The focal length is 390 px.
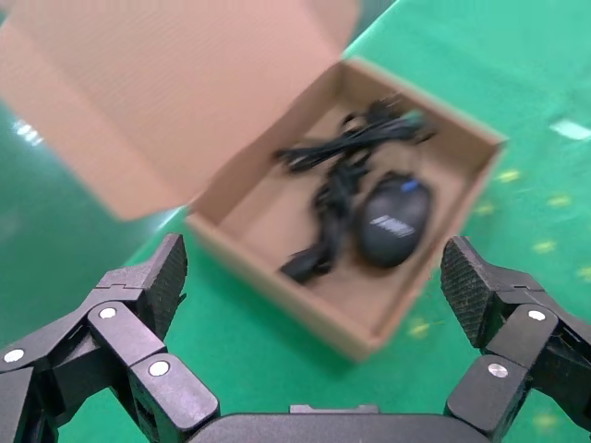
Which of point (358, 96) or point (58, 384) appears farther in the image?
point (358, 96)

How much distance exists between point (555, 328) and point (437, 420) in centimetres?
4.9

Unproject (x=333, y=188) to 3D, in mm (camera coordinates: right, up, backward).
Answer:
(30, 26, -317)

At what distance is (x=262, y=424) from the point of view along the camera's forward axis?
71 mm

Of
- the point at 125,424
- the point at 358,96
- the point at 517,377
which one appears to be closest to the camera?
the point at 517,377

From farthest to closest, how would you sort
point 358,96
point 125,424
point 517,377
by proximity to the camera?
point 358,96 > point 125,424 > point 517,377

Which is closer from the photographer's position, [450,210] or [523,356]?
[523,356]

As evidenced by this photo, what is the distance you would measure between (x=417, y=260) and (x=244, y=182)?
0.156m

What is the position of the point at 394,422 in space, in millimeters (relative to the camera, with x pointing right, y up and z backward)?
(18, -36, -72)

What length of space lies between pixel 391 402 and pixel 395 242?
113 mm

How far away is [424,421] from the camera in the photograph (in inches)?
2.85

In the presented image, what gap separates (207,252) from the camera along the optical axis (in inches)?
12.60

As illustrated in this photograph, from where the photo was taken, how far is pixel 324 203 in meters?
0.319

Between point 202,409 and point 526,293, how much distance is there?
0.096m

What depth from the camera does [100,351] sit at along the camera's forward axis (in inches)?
3.87

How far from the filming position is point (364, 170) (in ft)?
1.094

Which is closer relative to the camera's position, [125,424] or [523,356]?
[523,356]

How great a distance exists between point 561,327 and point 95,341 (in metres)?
0.120

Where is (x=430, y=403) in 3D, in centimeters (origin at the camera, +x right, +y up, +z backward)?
(9.3, -12.6, -27.9)

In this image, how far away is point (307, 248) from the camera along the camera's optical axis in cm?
30.7

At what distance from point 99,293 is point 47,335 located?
18 millimetres

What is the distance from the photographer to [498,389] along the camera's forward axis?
8.0 centimetres

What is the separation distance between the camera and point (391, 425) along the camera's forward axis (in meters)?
0.071
